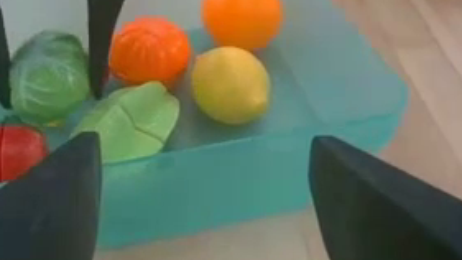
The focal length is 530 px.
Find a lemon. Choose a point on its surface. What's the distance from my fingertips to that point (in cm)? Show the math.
Where the fingertips would meet: at (211, 167), depth ≈ 10.9 cm
Lemon: at (227, 84), depth ≈ 29.4 cm
Forward = object depth - fingertip depth = 29.4 - 10.9 = 18.5 cm
Right of the fingertips ≈ 2.7 cm
Down from the fingertips ≈ -1.4 cm
Straight-line distance = √(forward² + right² + down²) = √(18.5² + 2.7² + (-1.4)²) = 18.7 cm
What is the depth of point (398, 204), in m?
0.07
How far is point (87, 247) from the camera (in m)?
0.09
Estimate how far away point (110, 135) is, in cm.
26.5
